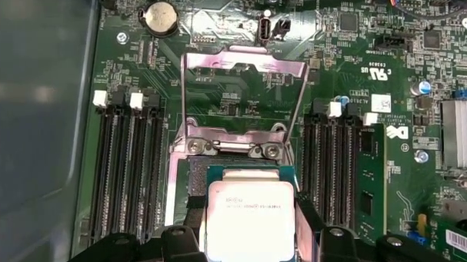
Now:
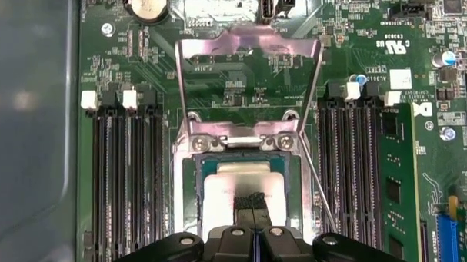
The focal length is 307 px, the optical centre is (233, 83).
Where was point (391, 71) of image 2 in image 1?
[372, 95]
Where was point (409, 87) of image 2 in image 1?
[389, 111]
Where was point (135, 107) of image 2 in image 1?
[140, 108]
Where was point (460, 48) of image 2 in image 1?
[436, 80]
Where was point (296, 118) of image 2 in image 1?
[283, 130]
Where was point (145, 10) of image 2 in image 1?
[156, 24]
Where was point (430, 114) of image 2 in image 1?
[406, 137]
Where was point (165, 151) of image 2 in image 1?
[163, 151]
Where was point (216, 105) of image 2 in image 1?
[212, 113]
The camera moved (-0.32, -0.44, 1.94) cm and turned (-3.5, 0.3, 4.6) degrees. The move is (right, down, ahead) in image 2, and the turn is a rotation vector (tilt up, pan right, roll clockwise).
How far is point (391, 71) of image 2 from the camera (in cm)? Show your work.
Match in image 1: (372, 95)
Lens distortion: small
Without the rotation = (372, 95) rotated by (3.5, -0.3, -4.6) degrees = (370, 65)
Parallax in x = 370 - 391 = -21 px
Pixels from centre = 370 - 233 = 137 px
Depth = (focal length * move right - pixels from centre * move ahead) / parallax = (307 * (-0.32) - 137 * 1.94) / (-21) = (-98.24 - 265.78) / (-21) = -364.02 / (-21) = 17.3 cm
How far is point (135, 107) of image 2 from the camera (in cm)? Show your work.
Match in image 1: (140, 108)
Lens distortion: small
Without the rotation = (140, 108) rotated by (3.5, -0.3, -4.6) degrees = (140, 97)
Parallax in y = 97 - 107 = -10 px
Pixels from centre = 97 - 83 = 14 px
Depth = (focal length * move down - pixels from centre * move ahead) / parallax = (307 * (-0.44) - 14 * 1.94) / (-10) = (-135.08 - 27.16) / (-10) = -162.24 / (-10) = 16.2 cm
